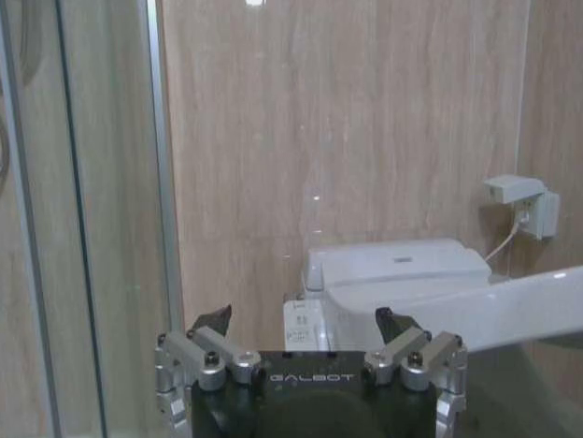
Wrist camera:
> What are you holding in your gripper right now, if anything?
Nothing
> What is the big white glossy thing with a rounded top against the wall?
A toilet
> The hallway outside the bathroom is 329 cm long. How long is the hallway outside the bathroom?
329 cm
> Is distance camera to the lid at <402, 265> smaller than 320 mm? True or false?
false
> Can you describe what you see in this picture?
My open gripper is in front of a white toilet in a bathroom with beige, wood-grained wall tiles, a glass partition on the left and a covered wall socket on the right.
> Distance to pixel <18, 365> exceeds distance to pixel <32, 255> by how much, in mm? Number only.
361
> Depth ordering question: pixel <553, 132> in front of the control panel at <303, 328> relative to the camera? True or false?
false
